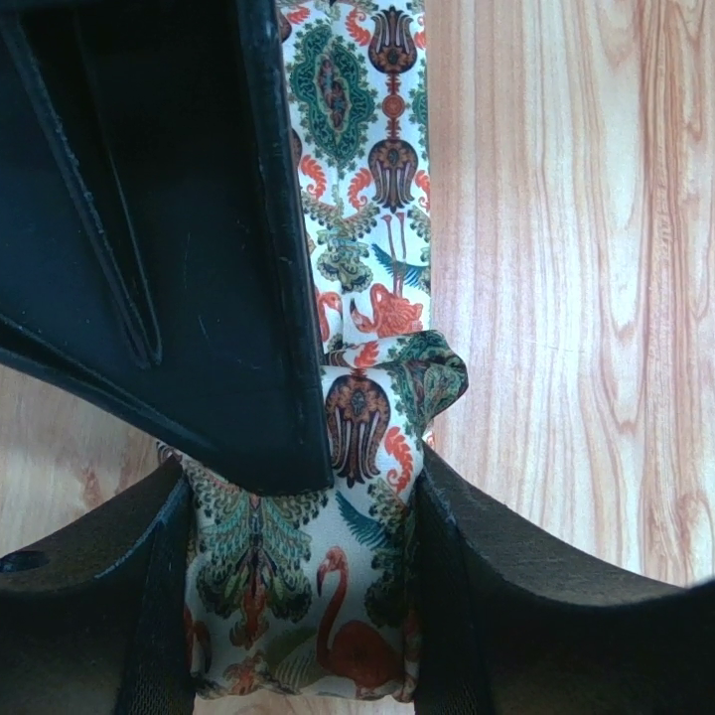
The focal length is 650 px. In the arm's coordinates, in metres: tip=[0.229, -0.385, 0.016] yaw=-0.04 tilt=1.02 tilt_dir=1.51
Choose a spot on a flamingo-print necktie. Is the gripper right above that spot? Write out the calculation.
Flamingo-print necktie: pixel (300, 614)
Spot straight below the gripper: (308, 446)
Offset right in the image ≈ -0.002 m
Offset up in the image ≈ -0.029 m
Image right, in the arm's axes = (cos(yaw), sin(yaw)) = (cos(-0.04), sin(-0.04)) = (0.999, -0.040)
Image up, in the arm's axes = (-sin(yaw), cos(yaw)) = (0.040, 0.999)
Move = offset right × image right + offset up × image up = -0.002 × (0.999, -0.040) + (-0.029) × (0.040, 0.999) = (-0.003, -0.029) m
Goal = tip + move = (0.229, -0.385) + (-0.003, -0.029) = (0.226, -0.414) m
Distance to move = √((-0.003)² + (-0.029)²) = 0.029 m
Lined up (within 0.02 m)? 0.029 ≥ 0.02, so no
